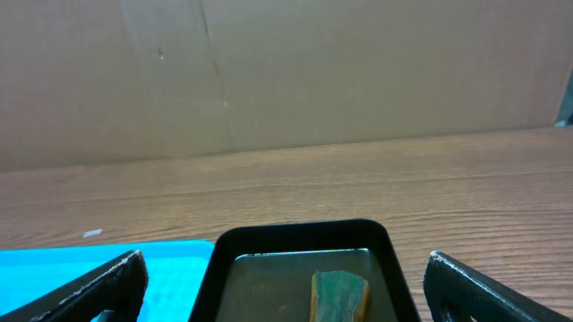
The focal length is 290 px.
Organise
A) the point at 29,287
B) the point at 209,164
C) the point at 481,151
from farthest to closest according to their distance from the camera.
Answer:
1. the point at 209,164
2. the point at 481,151
3. the point at 29,287

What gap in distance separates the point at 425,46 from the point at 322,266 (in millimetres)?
437

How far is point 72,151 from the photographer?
67.6 centimetres

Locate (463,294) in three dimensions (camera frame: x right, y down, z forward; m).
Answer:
(0.047, 0.035, 0.075)

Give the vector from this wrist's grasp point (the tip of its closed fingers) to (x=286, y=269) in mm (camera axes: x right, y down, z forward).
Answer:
(4, 89, 232)

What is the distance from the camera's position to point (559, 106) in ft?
1.826

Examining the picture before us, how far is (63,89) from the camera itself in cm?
60.4

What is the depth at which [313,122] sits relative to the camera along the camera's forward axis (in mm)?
605

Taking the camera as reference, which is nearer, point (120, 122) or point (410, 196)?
point (410, 196)

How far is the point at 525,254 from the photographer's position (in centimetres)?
30.5

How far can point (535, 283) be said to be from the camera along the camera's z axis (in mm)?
274

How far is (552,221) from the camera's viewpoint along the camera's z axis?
1.127 ft

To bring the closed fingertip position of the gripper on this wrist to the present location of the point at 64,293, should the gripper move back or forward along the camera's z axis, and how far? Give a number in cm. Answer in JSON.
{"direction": "back", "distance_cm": 3.1}

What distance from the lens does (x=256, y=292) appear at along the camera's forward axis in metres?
0.304

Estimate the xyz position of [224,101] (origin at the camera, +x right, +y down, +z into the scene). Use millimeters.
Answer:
(-122, -119, 594)

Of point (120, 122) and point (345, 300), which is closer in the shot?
point (345, 300)

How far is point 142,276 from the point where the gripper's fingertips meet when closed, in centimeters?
4.6

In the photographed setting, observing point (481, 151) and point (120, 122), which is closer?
point (481, 151)

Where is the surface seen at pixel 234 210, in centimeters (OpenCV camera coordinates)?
(-7.7, 7.8, 44.9)

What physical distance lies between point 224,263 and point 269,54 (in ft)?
1.267

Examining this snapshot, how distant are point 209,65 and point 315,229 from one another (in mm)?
393

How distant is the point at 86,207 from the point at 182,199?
0.182 m

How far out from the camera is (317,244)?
340 millimetres

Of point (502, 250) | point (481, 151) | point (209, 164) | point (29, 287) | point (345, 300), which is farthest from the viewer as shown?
point (209, 164)

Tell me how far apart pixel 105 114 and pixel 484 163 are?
74.4cm

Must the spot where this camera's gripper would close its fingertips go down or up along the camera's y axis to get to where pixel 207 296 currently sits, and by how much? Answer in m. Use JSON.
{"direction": "down", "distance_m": 0.095}

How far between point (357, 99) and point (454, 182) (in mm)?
235
